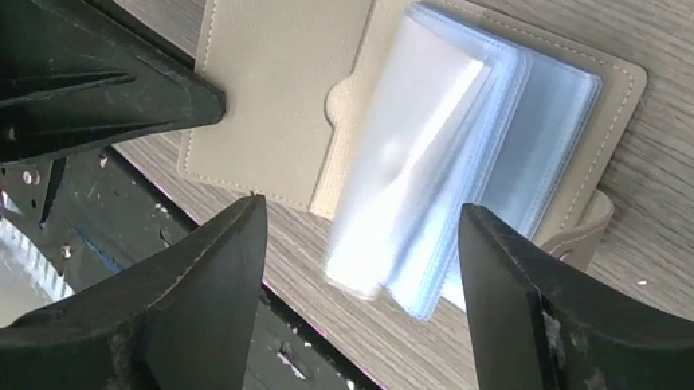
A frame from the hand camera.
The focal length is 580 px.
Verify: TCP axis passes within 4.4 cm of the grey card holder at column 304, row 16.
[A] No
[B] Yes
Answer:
B
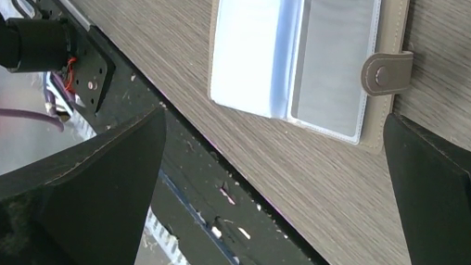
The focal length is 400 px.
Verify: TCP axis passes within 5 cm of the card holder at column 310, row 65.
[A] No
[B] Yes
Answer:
A
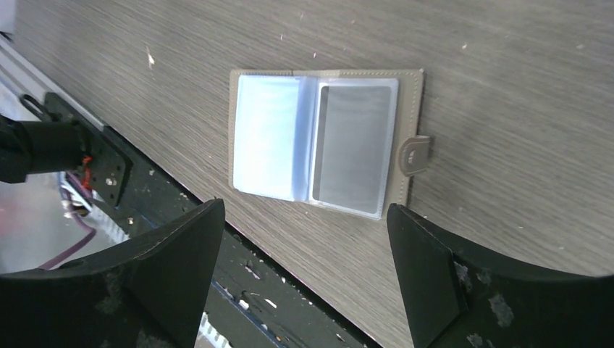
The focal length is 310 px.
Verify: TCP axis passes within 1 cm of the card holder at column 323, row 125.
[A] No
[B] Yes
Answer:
A
